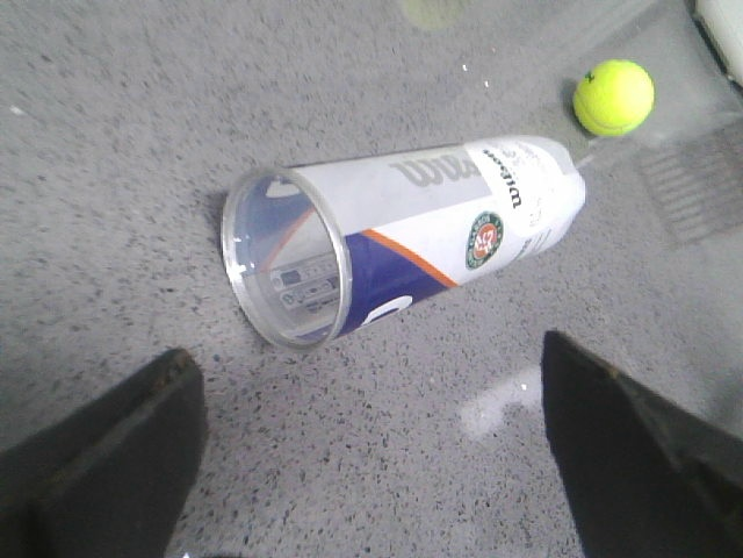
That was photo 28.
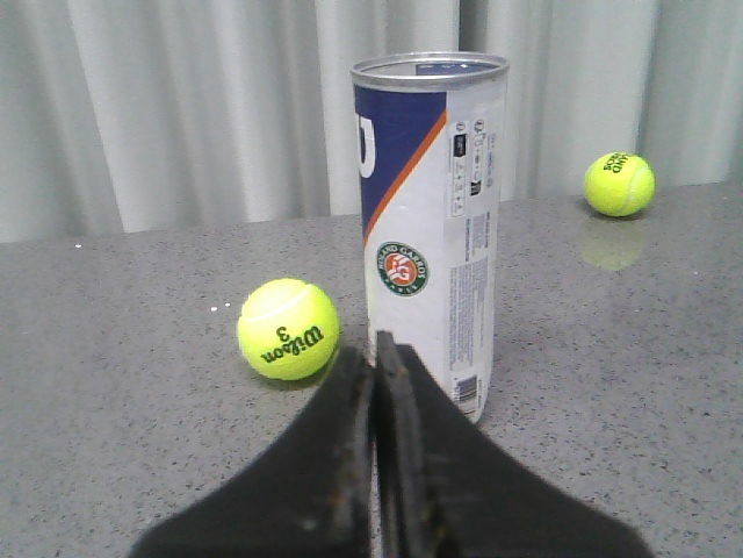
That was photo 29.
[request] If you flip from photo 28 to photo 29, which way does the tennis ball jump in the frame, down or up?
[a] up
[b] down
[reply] [b]
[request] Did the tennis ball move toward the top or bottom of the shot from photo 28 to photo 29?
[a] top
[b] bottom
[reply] [b]
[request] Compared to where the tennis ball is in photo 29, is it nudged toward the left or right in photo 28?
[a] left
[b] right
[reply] [b]
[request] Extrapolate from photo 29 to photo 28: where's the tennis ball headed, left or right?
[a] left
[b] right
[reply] [b]
